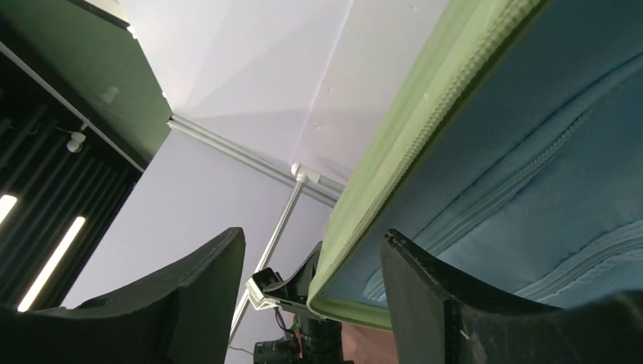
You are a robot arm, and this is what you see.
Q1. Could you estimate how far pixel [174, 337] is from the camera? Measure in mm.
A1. about 76 millimeters

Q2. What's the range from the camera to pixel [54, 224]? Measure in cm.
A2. about 279.1 centimeters

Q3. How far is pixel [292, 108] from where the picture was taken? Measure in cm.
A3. about 66.5 centimeters

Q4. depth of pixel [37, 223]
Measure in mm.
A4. about 2637 millimeters

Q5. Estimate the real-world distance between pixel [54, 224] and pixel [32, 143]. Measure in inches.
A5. about 30.2 inches

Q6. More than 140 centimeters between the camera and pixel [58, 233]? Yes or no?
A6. yes

